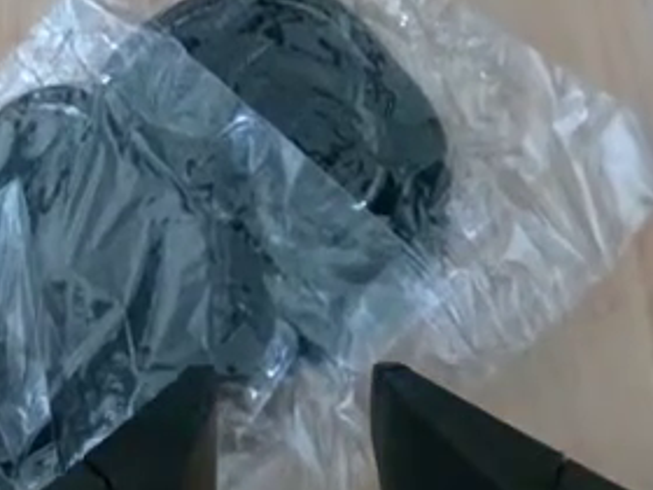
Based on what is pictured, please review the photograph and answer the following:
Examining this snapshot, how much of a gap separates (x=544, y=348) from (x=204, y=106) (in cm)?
7.3

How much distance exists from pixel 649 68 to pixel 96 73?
10.4cm

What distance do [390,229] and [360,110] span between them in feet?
0.07

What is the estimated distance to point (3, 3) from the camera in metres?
0.21

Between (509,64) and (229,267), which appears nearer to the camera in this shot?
(229,267)

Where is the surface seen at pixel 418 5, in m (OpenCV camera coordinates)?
(0.019, -0.051, 0.168)

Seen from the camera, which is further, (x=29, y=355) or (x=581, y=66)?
(x=581, y=66)

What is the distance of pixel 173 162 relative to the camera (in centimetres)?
13.5

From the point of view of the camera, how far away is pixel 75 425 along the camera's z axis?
122 mm

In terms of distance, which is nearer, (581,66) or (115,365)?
(115,365)

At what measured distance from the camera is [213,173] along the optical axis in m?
0.13

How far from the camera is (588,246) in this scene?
0.444 feet

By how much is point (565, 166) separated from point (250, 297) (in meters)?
0.06

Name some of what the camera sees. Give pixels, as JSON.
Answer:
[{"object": "film", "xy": [290, 453]}]

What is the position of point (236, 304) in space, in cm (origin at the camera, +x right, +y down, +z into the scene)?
(-1.6, 1.0, 12.8)

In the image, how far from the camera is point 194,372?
10.0cm

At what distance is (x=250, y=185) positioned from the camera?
133mm

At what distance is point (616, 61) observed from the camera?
15.2cm
